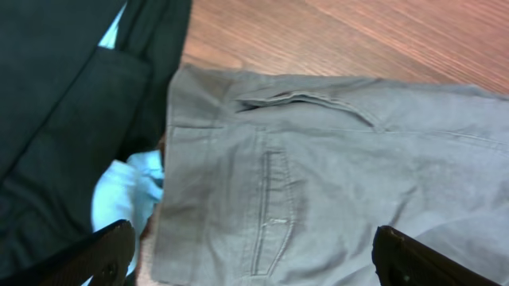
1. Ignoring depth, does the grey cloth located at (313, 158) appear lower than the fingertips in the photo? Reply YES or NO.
NO.
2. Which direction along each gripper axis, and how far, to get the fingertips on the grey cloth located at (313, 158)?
The fingertips will meet the grey cloth located at (313, 158) after a gripper-frame move of 6.4cm right, 6.7cm down and 17.6cm forward.
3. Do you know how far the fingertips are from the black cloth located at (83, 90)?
Distance from the claw tips to the black cloth located at (83, 90) is estimated at 21.1cm.
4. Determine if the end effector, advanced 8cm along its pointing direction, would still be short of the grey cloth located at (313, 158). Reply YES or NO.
YES.
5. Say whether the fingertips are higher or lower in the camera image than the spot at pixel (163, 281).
The fingertips are higher in the camera image.
